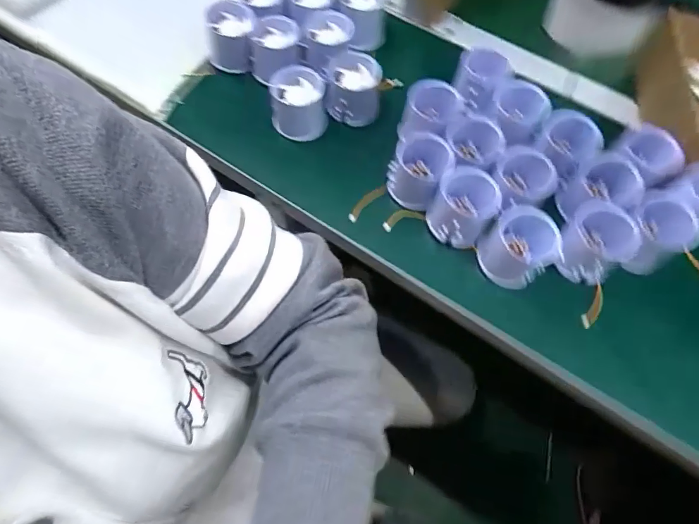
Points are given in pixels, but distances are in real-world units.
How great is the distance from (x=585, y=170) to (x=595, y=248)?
84 millimetres

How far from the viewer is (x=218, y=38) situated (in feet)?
1.509

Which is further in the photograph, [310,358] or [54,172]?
[310,358]

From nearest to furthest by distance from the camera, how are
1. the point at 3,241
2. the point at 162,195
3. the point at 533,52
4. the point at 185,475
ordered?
the point at 3,241
the point at 162,195
the point at 185,475
the point at 533,52

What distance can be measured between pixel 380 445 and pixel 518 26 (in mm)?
529

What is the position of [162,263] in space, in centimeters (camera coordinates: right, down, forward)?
(-9.6, 0.1, 21.6)

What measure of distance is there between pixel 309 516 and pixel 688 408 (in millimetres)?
389

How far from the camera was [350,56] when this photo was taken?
1.490 feet

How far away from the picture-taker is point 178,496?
0.243 metres

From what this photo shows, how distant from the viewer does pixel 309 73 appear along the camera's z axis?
0.442 metres

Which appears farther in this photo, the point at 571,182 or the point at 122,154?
the point at 571,182

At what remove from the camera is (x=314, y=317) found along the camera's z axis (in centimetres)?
26.0

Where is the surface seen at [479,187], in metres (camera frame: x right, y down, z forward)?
(0.120, -0.069, 0.392)

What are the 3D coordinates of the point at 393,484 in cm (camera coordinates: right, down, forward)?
(9.5, 48.1, 92.3)

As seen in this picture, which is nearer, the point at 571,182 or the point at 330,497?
the point at 330,497

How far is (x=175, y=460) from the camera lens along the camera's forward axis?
22.7 cm

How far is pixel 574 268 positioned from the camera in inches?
15.53

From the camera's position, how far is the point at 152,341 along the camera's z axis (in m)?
0.215

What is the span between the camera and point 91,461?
0.645 feet

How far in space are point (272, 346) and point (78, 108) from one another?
157 mm

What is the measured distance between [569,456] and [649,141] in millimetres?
670

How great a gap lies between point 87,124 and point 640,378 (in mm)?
493

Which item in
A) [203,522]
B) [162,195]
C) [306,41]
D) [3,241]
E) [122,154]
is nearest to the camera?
[3,241]
